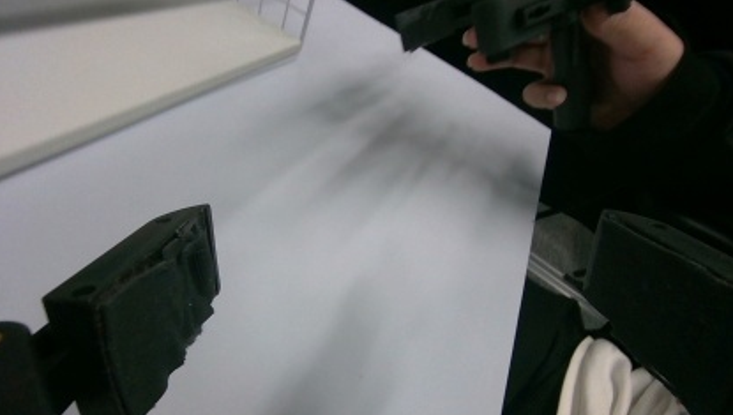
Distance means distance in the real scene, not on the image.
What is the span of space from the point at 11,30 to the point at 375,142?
0.23 meters

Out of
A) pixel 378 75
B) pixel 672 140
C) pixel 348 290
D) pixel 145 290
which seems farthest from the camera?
pixel 378 75

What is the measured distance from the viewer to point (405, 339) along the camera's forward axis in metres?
0.19

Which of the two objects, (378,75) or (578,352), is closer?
(578,352)

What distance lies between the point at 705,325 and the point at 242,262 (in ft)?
0.56

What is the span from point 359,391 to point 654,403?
8.90 inches

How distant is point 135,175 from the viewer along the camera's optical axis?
196 mm

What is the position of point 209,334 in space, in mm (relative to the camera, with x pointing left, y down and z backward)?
(66, 53, -159)

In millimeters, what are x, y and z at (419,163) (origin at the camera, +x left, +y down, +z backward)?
(-42, -35, -305)

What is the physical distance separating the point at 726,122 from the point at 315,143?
267 mm

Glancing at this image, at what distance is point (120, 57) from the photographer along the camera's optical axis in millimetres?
232

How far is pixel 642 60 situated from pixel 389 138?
0.562 ft

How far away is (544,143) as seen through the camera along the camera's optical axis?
0.42m

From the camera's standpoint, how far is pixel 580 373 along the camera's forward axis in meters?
0.27

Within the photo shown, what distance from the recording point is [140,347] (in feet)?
0.20

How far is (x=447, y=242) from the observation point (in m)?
0.25

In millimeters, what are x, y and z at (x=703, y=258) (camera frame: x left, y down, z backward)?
(-55, 8, -63)

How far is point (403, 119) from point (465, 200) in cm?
9.7

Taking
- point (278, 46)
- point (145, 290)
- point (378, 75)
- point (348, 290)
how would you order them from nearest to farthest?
1. point (145, 290)
2. point (348, 290)
3. point (278, 46)
4. point (378, 75)

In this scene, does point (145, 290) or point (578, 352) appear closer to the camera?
point (145, 290)

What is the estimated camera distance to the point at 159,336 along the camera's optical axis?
6.5 centimetres

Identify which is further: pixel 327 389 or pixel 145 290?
pixel 327 389

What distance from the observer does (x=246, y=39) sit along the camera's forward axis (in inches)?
11.92
